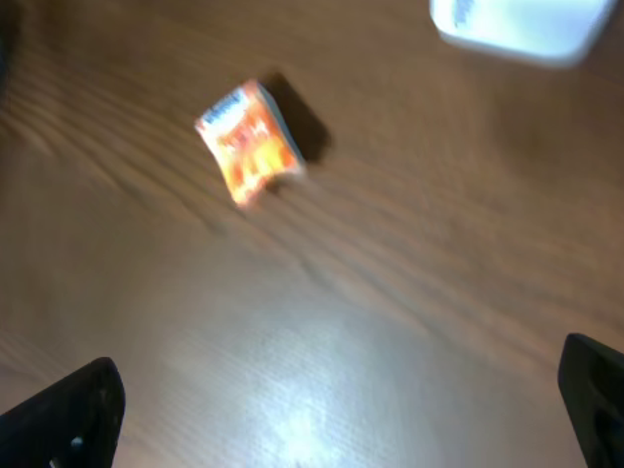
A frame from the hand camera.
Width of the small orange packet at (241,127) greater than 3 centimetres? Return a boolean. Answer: true
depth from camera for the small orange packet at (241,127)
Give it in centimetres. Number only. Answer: 28.3
